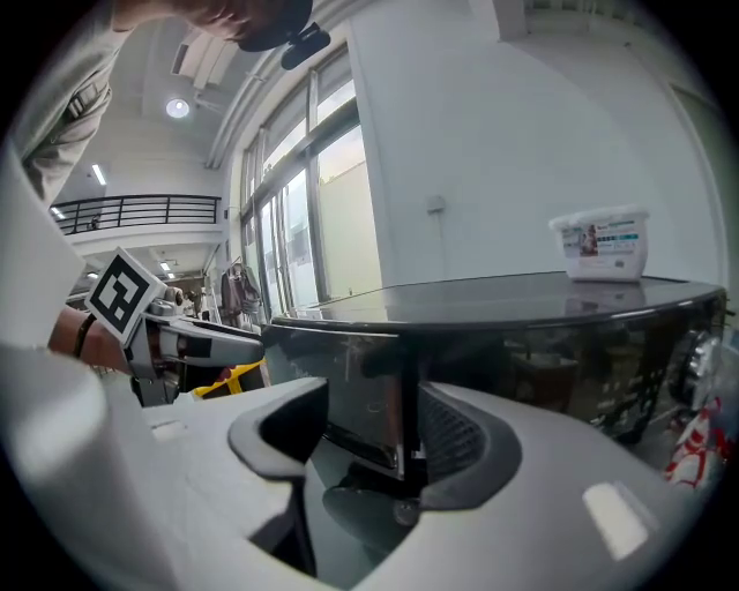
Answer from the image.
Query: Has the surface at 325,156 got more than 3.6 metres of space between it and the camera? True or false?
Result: False
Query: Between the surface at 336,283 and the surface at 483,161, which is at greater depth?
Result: surface at 336,283
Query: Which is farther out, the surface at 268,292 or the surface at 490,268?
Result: surface at 268,292
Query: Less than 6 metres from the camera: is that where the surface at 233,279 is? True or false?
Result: True
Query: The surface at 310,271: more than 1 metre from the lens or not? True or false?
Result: True
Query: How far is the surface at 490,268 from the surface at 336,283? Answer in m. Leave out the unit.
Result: 1.33
